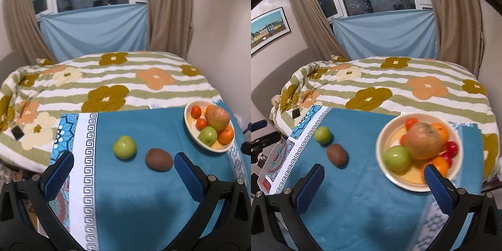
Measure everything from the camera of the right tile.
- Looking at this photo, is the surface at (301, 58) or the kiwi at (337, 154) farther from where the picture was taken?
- That would be the surface at (301, 58).
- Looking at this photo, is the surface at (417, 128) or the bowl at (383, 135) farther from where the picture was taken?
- That would be the bowl at (383, 135).
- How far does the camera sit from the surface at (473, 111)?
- Approximately 49.9 centimetres.
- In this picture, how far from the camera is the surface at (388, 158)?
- 22.2 centimetres, roughly.
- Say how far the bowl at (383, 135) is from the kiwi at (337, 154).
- Around 12.0 centimetres.
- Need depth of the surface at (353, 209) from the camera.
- Somewhere near 20.6 centimetres.
